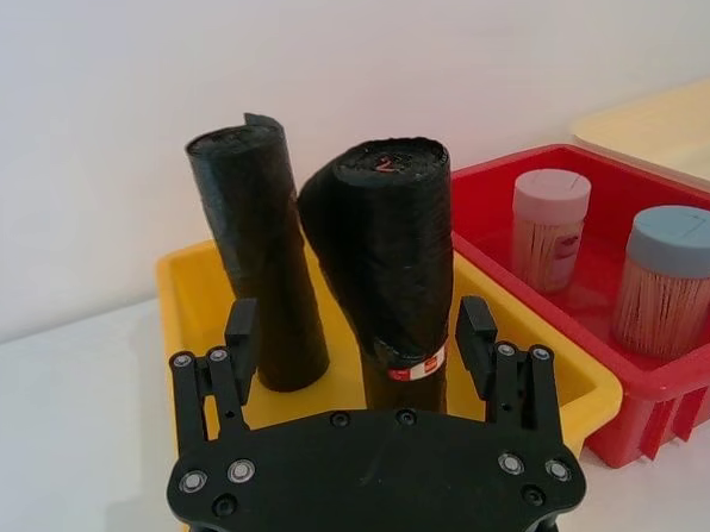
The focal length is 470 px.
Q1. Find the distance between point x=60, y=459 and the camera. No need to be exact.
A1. Its depth is about 29 centimeters.

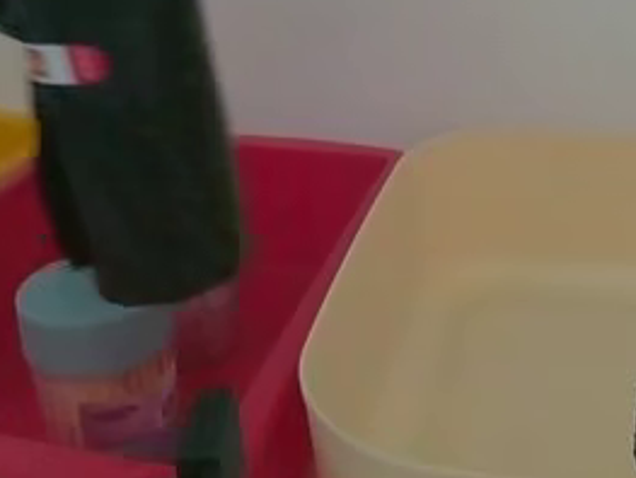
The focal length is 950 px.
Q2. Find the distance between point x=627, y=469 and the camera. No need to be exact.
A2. Its depth is about 37 centimeters.

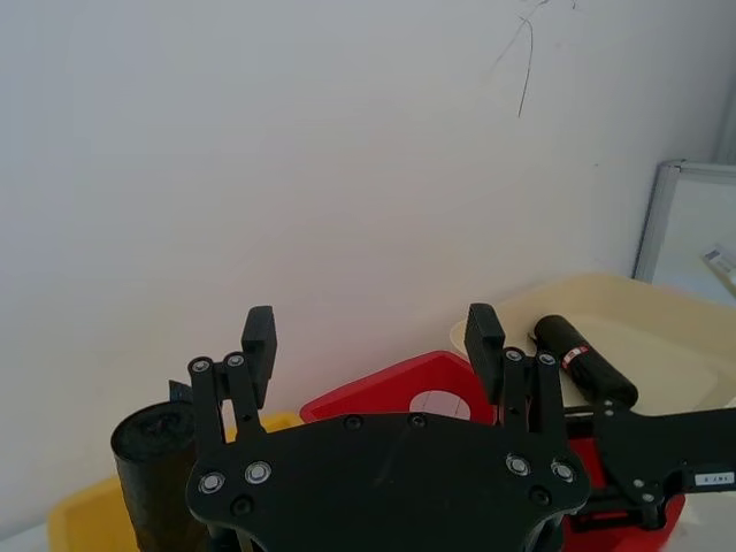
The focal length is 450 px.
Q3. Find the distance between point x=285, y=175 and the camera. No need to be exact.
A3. Its depth is about 40 centimeters.

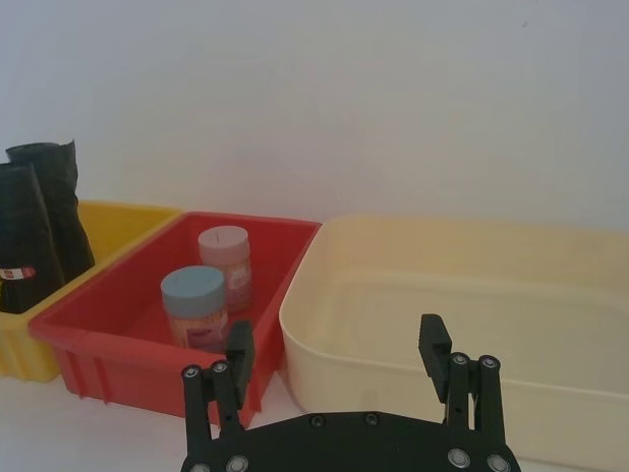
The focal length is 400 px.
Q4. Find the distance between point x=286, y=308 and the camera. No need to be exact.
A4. Its depth is about 31 centimeters.

